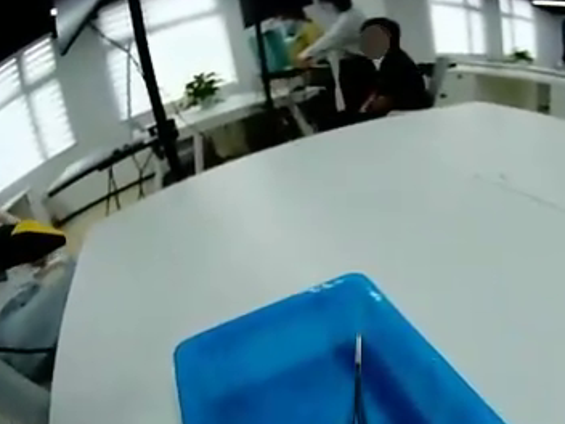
From the lens, pixel (365, 5) is about 344.9cm away.
Pixel (543, 216) sits deeper in the scene than pixel (538, 365), by 14.5cm.
The depth of pixel (109, 349) is 27.1cm.
From pixel (109, 349) to pixel (543, 216) it is 46.8cm.
The scene depth at pixel (174, 411) is 19.5cm.
The distance from the camera to pixel (560, 378) comes out to 13.3cm.
Pixel (410, 378) lies at roughly 14.9cm from the camera.
